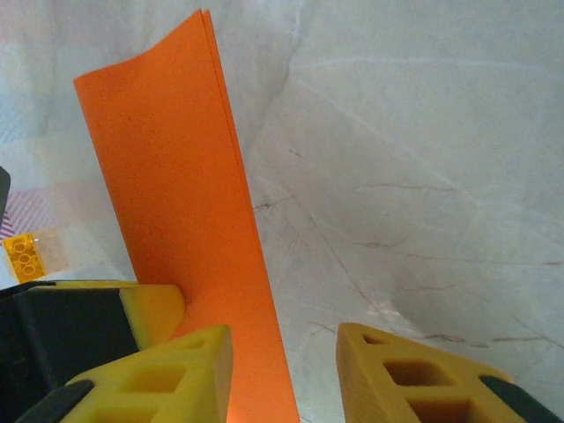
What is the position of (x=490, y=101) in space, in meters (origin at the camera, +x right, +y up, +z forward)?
(0.042, 0.022, 0.068)

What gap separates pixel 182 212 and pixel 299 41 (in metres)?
0.095

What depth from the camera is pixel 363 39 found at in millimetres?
82

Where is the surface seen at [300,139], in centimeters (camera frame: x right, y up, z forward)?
(0.7, 2.2, 10.3)

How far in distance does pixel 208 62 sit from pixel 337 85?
0.055 meters

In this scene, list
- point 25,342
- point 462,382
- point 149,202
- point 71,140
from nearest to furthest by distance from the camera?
point 462,382
point 25,342
point 149,202
point 71,140

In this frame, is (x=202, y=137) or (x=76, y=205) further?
(x=76, y=205)

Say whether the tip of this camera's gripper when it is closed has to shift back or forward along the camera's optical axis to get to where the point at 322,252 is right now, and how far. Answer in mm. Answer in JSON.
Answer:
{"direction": "forward", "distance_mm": 17}

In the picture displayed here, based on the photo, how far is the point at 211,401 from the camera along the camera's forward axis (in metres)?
0.071

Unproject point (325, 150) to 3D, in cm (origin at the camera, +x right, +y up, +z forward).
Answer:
(1.4, 1.8, 9.8)

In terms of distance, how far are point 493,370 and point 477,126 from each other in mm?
48

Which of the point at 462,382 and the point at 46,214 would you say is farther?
the point at 46,214

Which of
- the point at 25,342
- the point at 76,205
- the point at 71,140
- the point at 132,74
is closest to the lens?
the point at 25,342

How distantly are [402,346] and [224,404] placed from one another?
4.5 cm

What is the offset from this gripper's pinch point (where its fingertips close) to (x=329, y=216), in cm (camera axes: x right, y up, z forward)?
(1.4, 3.4, 1.1)

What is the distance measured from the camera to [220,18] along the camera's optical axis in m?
0.112

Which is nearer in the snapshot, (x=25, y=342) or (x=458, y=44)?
(x=458, y=44)

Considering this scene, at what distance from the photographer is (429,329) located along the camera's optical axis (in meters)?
0.091

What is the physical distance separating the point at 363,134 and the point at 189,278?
11.9cm

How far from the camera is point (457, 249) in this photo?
0.081 meters

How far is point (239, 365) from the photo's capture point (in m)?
0.165

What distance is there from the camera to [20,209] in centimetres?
46.7

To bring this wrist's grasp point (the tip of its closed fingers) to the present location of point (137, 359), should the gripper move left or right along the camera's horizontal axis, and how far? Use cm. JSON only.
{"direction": "left", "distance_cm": 3.1}

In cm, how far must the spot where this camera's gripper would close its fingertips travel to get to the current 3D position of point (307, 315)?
3.1

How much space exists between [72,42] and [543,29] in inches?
8.82

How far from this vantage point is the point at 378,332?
0.271ft

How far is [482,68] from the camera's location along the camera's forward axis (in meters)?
0.068
